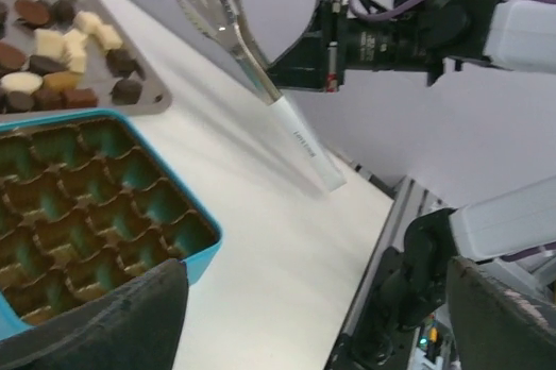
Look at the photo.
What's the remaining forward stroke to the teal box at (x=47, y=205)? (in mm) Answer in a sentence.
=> Moving straight along its axis, the tool tip reaches the level of the teal box at (x=47, y=205) after 163 millimeters.
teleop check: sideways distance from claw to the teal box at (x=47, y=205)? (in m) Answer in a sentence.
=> The left/right displacement of the teal box at (x=47, y=205) relative to the tool tip is 0.224 meters left.
